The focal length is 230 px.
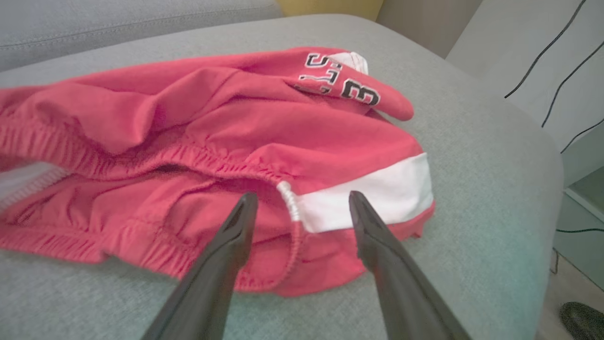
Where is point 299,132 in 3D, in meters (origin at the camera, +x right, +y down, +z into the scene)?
(-0.001, -0.031, 0.148)

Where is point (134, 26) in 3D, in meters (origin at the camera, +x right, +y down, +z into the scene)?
(-0.269, -0.247, 0.354)

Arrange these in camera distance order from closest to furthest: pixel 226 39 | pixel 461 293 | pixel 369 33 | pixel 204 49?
1. pixel 461 293
2. pixel 204 49
3. pixel 226 39
4. pixel 369 33

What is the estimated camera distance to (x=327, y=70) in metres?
0.158

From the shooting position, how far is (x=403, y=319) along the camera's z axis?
5.7 cm

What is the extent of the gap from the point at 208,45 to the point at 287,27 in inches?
5.86

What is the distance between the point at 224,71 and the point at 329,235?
0.372 ft

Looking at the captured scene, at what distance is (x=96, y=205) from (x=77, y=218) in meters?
0.011

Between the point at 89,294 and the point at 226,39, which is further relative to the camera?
the point at 226,39

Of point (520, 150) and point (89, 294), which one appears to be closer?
point (89, 294)

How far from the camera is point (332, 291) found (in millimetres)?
135

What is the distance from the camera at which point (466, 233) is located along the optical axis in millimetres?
193

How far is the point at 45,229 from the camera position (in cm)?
11.3

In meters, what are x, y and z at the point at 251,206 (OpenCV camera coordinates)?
(-0.021, 0.011, 0.095)

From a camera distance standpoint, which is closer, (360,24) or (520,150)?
(520,150)

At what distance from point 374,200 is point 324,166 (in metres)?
0.038

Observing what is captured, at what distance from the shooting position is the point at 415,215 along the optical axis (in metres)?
0.143

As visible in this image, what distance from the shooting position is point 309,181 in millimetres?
139

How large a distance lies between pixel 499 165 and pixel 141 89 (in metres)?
0.351

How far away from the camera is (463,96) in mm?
349

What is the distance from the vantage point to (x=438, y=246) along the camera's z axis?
176 mm

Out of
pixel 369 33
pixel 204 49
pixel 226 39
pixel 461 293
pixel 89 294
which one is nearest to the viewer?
pixel 89 294

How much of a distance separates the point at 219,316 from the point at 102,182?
11.7 cm
